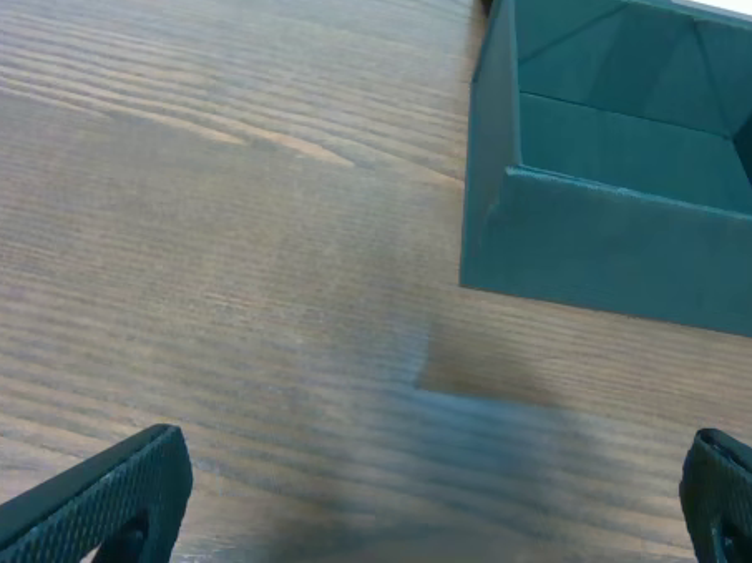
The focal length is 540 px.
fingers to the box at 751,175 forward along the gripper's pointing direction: 284 millimeters.
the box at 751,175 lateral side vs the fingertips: Right.
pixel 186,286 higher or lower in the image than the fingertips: Higher.
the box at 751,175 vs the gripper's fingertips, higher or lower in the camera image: Higher.
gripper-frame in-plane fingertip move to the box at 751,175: 217 millimeters right and 33 millimeters down.
